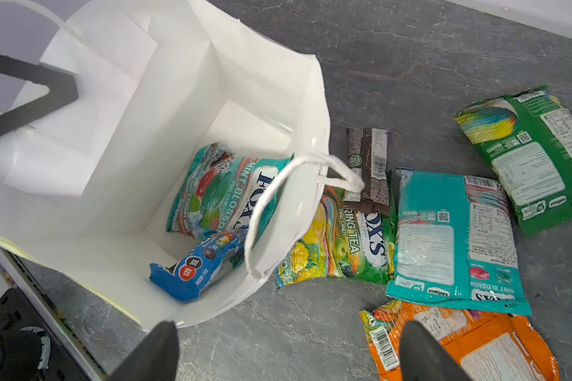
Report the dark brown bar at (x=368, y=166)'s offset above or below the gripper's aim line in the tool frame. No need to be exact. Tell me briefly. You'd move 11 centimeters down.
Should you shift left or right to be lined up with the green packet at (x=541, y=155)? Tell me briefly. Looks like right.
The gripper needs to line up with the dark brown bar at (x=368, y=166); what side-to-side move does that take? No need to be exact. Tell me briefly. Approximately 11 centimeters right.
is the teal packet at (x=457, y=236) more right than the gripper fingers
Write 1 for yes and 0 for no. 1
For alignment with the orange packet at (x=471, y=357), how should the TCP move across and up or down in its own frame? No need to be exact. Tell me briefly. The gripper should go 18 centimeters right and 22 centimeters down.
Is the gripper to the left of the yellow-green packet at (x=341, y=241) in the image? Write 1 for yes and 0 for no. 1
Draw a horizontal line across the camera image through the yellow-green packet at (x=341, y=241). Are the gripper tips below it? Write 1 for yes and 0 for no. 1.
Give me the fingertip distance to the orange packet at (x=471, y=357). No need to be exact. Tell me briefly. My estimate: 31 centimeters.
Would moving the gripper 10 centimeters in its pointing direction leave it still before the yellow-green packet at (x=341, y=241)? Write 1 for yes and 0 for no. 1
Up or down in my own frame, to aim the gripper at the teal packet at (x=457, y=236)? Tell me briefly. The gripper should go down.
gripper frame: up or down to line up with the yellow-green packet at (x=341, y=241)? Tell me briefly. You'd move down.
